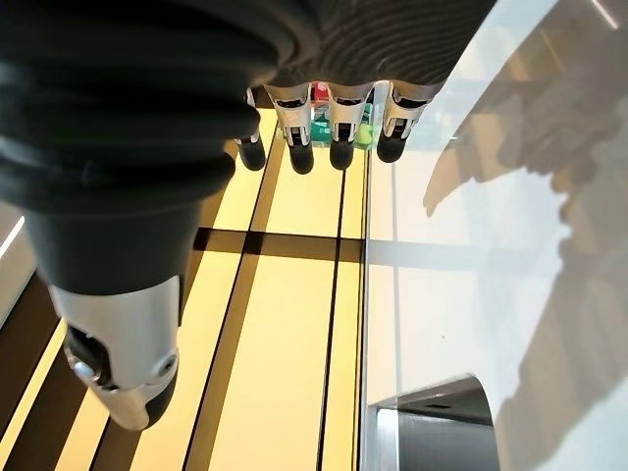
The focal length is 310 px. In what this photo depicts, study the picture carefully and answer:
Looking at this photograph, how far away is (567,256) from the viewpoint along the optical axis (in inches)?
2.82

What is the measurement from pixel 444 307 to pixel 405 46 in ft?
0.35

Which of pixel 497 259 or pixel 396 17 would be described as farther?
pixel 497 259

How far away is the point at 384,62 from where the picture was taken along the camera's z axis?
3.33 inches

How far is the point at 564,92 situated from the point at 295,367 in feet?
2.14

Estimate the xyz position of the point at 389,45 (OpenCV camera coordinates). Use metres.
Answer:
(0.022, -0.052, 0.078)

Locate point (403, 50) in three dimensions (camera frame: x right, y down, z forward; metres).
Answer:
(0.027, -0.052, 0.080)

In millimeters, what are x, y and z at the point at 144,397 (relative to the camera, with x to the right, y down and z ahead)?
(-38, 35, 75)

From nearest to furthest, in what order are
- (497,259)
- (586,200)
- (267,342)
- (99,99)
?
(99,99)
(586,200)
(497,259)
(267,342)

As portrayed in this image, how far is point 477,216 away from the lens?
4.92 inches

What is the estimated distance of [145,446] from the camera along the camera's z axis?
608mm

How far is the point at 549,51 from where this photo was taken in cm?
9.3

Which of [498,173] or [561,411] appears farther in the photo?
[498,173]

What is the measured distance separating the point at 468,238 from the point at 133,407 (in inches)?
5.13

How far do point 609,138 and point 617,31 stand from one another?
26 millimetres

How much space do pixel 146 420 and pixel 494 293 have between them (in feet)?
0.36

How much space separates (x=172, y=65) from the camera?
0.156ft

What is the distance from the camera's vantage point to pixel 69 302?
0.192ft

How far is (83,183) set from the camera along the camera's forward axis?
0.157 feet

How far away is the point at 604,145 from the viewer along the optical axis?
0.07 m

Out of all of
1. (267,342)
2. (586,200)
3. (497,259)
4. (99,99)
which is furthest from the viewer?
(267,342)

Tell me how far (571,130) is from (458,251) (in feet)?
0.22
